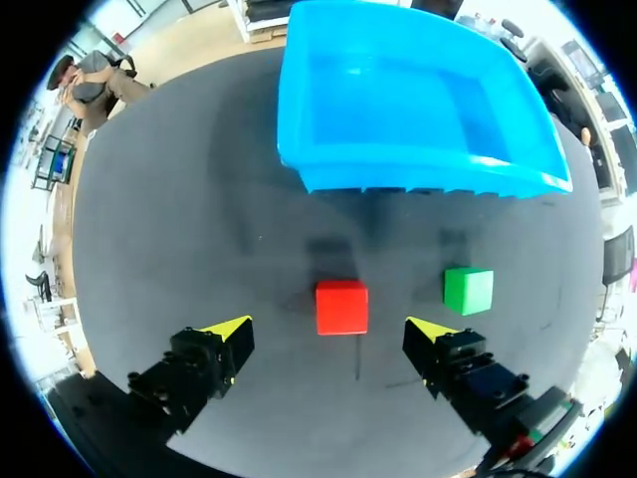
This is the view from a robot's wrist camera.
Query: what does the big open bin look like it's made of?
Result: Plastic, by the look of it
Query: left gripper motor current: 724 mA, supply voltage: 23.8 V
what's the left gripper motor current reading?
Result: 724 mA
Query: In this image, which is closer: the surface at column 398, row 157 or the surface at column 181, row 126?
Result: The surface at column 398, row 157.
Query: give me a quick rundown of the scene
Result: A dark tabletop holds a red cube, a green cube and a big blue bin, with two black grippers with yellow tips reaching in from the bottom. Around the table is a cluttered room with shelves and chairs, and a person is sitting at the upper left.
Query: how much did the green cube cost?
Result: Can't tell from a photo
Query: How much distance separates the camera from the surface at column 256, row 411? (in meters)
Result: 0.140 meters.
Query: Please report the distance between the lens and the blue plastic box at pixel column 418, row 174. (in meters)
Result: 0.106 meters.
